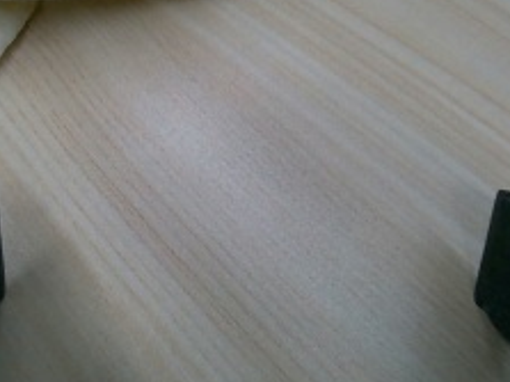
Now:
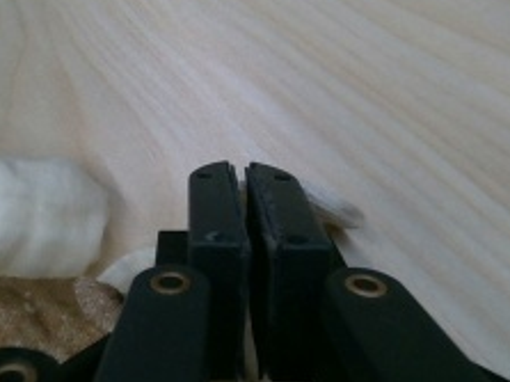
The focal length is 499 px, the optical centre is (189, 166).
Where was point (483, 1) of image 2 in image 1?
out of view
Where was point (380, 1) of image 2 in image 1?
out of view
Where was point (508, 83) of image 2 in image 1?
out of view
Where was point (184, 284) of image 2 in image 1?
on the gripper
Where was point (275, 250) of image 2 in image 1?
on the gripper
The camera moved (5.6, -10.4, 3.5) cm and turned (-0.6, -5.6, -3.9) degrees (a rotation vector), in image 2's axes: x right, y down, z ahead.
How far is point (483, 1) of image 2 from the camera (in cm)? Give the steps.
Same point in image 1: out of view, so can't triangulate
Estimated depth ≈ 14.3 cm
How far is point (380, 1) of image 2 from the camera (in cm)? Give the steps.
Same point in image 1: out of view, so can't triangulate
Estimated depth ≈ 14.6 cm
